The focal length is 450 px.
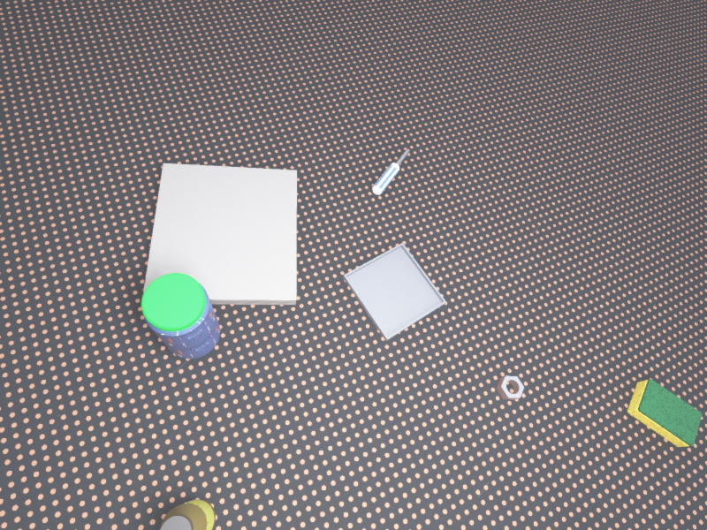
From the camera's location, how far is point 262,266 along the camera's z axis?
691mm

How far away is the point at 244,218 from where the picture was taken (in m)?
0.720

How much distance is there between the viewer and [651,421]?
68.6 cm

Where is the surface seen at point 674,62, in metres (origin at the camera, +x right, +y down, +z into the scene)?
(0.787, -0.497, 1.103)

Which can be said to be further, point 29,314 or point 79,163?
point 79,163

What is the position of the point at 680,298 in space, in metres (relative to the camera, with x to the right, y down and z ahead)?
(0.590, 0.060, 0.814)

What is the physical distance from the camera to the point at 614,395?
0.717m

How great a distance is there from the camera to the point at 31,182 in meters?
0.714

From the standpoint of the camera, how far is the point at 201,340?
22.92 inches

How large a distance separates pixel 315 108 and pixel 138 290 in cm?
46.4

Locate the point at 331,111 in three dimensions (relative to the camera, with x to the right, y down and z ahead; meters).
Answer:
(-0.042, -0.296, 0.869)

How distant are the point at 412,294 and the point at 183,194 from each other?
1.317 ft

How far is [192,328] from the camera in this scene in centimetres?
53.2

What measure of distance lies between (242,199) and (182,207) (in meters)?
0.094

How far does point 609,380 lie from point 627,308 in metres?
0.143

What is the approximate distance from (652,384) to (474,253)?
1.112 ft

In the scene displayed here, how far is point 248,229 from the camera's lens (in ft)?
2.341

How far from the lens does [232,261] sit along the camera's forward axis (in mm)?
687

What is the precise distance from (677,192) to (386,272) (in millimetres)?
656

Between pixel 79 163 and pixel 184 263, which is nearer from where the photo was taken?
pixel 184 263

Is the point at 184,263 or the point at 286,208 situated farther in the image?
the point at 286,208
